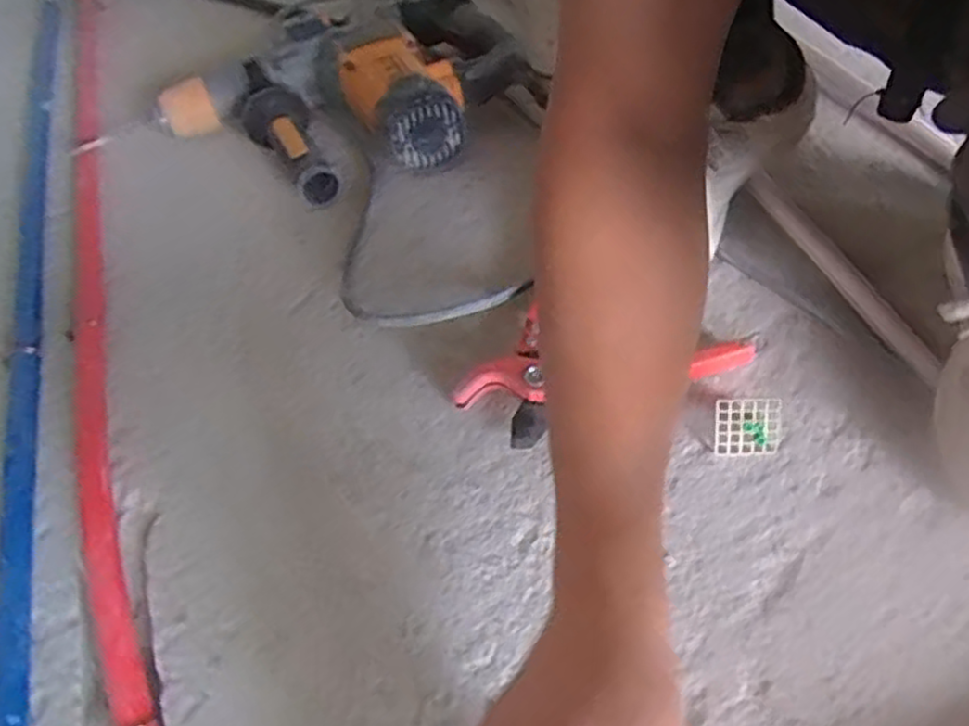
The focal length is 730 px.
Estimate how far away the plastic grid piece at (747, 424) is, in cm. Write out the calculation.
Edges: (713, 428), (781, 428)
Physical span ≈ 4.5 cm
Span in pixels = 781 − 713 = 68 px
Distance = focal length × physical span ÷ span in pixels = 730 × 4.5 ÷ 68 = 48.3 cm
